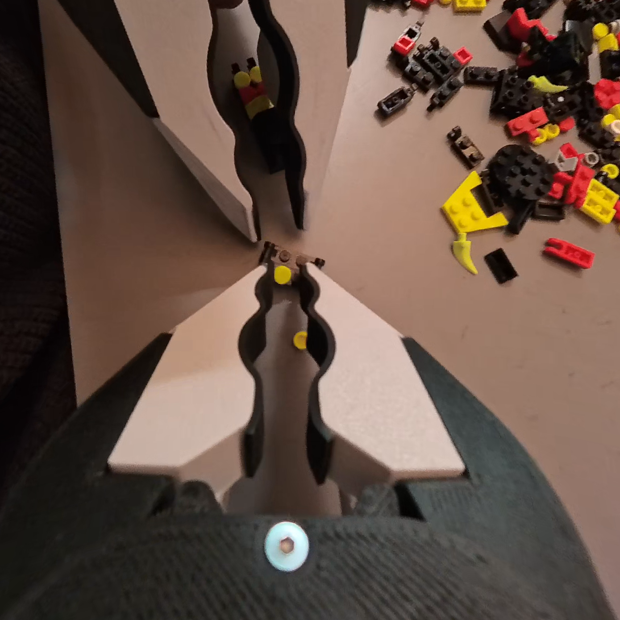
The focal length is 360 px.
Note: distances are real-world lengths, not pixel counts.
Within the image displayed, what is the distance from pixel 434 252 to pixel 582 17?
157mm

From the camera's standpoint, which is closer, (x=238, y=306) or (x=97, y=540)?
(x=97, y=540)

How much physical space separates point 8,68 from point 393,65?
0.563 ft

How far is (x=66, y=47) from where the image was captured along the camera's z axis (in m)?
0.162

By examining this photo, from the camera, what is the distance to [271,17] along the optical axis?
0.103 m

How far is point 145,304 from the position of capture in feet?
0.518

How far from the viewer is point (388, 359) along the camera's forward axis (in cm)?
8.9

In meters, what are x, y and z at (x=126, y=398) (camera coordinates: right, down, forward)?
(-0.039, 0.019, 0.075)

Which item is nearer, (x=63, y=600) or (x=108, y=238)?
(x=63, y=600)

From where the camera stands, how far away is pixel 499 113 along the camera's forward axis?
0.622ft

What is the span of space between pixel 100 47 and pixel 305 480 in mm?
171

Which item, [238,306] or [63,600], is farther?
[238,306]

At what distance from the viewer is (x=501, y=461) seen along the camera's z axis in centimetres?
6.8

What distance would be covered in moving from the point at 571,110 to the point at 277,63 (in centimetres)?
16.4

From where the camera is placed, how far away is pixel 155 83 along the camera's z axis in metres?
0.103

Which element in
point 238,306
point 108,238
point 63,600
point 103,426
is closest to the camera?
point 63,600

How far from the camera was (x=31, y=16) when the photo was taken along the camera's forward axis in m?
0.163

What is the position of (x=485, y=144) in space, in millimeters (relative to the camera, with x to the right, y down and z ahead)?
(90, -86, 189)

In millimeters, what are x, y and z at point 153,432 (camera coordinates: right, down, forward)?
(-30, 24, 68)

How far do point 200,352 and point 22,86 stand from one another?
0.139 m

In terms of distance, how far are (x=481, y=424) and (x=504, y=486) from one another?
1.3 centimetres

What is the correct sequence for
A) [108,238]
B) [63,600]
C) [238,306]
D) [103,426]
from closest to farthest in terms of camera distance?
[63,600] → [103,426] → [238,306] → [108,238]

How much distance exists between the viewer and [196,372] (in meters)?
0.082
